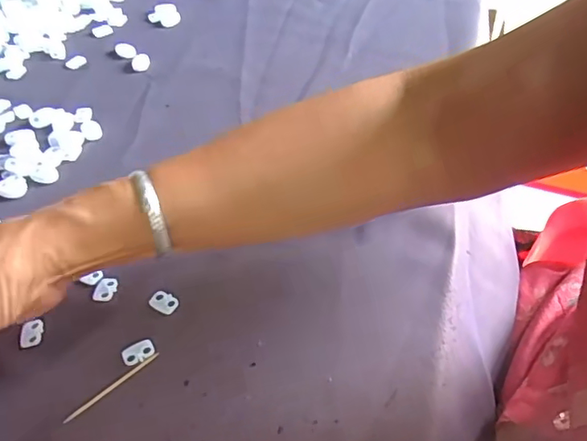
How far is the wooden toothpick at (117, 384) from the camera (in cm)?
32.0
